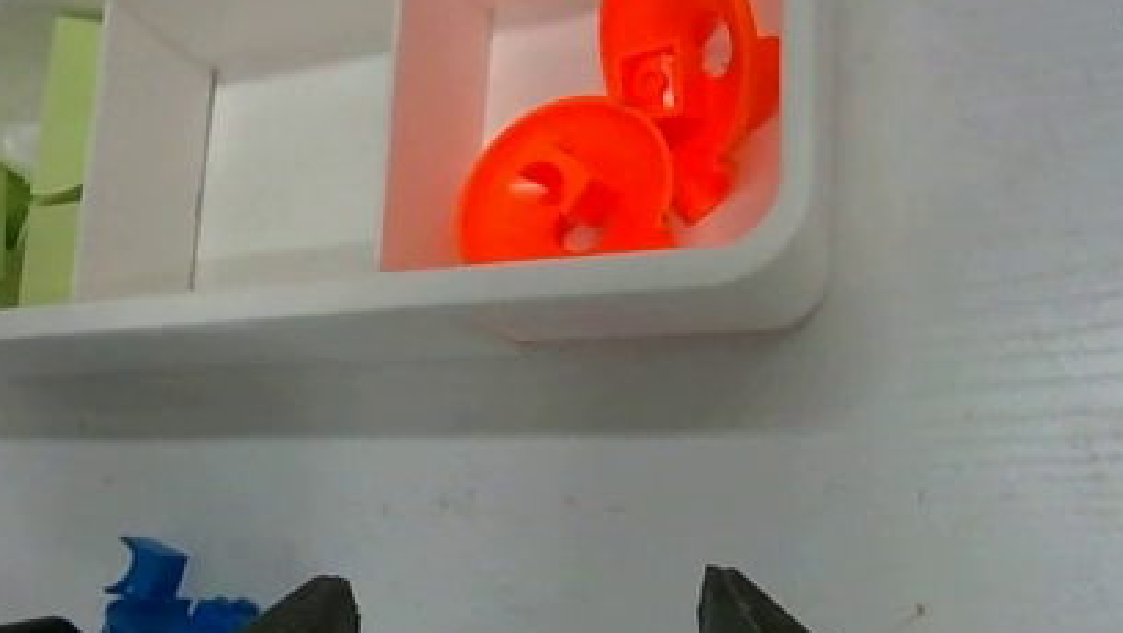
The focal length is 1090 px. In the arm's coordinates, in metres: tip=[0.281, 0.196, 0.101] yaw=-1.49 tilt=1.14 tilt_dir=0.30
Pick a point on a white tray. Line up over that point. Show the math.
White tray: pixel (334, 6)
Spot straight below the gripper: (715, 625)
Gap right in the picture: about -0.078 m
Gap up in the picture: about 0.149 m
Picture right, in the arm's axes = (cos(yaw), sin(yaw)) = (cos(-1.49), sin(-1.49)) = (0.081, -0.997)
Picture up, in the arm's axes = (-sin(yaw), cos(yaw)) = (0.997, 0.081)
Move = gap right * picture right + gap up * picture up = -0.078 * (0.081, -0.997) + 0.149 * (0.997, 0.081) = (0.142, 0.090) m
Target = tip + move = (0.281, 0.196) + (0.142, 0.090) = (0.423, 0.286) m
Distance to move = sqrt(0.142^2 + 0.090^2) = 0.168 m
Lined up to begin with (within 0.02 m)? 0.168 >= 0.02, so no
